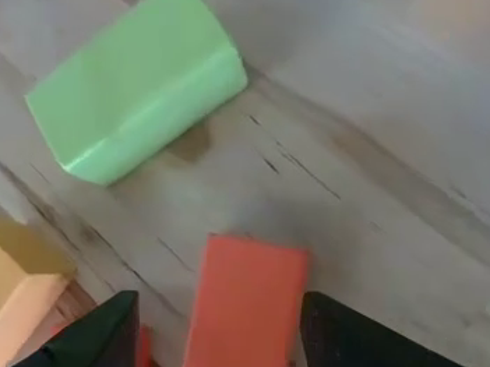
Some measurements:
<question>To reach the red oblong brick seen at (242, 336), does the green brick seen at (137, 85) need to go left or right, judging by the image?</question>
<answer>right</answer>
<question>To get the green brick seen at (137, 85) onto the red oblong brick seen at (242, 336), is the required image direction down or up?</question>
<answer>down</answer>
